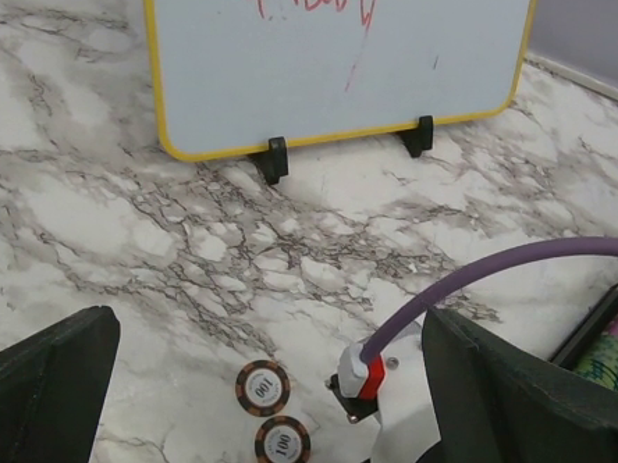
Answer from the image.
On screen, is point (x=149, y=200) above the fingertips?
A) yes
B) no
A
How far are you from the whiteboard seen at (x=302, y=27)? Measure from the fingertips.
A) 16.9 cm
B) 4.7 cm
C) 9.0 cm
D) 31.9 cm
D
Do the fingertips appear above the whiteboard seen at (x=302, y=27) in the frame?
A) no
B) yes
A
